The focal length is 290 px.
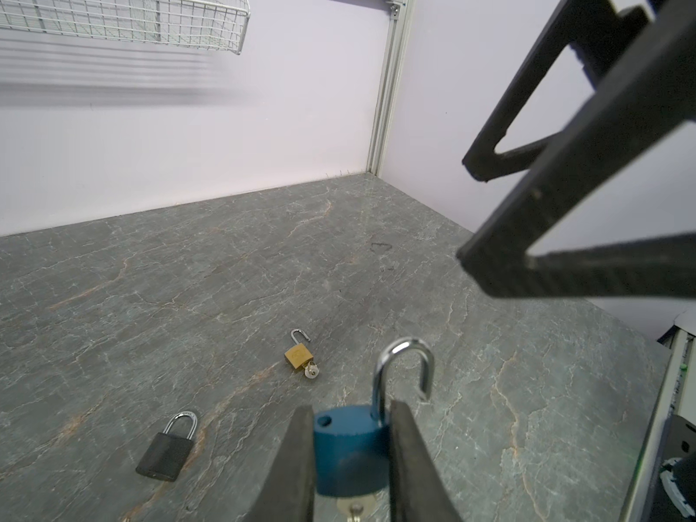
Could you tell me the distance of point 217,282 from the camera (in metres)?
0.425

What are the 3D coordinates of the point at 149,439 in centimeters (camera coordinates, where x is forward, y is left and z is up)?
(26.3, 17.8, -15.0)

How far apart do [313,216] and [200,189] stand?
245mm

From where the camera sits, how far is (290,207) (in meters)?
0.627

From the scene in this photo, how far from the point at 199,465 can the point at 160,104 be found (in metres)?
0.539

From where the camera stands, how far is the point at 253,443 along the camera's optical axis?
27.1 centimetres

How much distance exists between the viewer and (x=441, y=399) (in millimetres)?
332

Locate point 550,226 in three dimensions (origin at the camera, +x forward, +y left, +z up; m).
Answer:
(0.064, -0.044, 0.007)

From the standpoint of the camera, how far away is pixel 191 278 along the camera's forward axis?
424mm

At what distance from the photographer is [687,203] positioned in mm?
452

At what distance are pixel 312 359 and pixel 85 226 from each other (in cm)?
44.6

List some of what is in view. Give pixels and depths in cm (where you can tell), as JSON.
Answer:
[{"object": "blue padlock", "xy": [349, 451], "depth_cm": 7.5}, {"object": "key", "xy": [354, 505]}]

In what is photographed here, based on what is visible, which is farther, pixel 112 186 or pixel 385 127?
pixel 385 127

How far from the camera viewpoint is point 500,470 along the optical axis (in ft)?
0.931

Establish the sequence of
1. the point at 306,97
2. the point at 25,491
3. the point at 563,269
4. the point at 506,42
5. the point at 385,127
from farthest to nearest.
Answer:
the point at 385,127 → the point at 306,97 → the point at 506,42 → the point at 25,491 → the point at 563,269

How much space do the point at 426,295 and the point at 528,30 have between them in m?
0.497

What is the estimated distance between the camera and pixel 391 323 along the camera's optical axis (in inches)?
16.12

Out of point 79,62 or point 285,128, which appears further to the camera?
point 285,128
